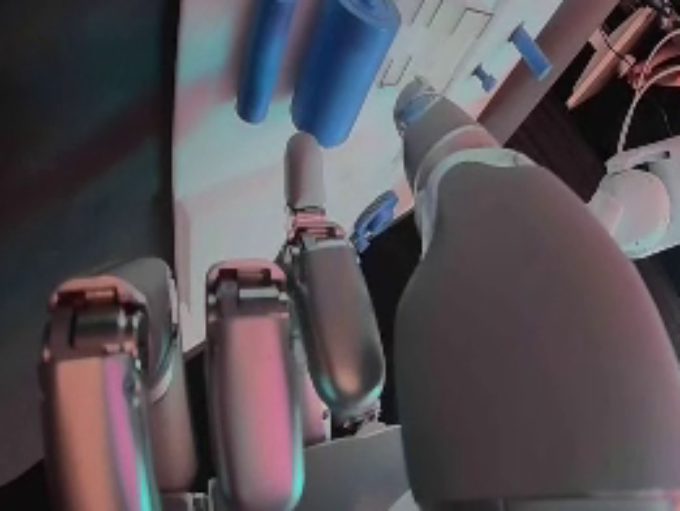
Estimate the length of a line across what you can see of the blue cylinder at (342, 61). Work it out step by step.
Physical size ≈ 2.8 cm
Edge pixels: (308, 46), (374, 76)
Size in the image = √((374 - 308)² + (76 - 46)²) = 72 px
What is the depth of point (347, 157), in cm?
26.3
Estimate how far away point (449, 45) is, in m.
0.201
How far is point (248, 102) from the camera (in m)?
0.130
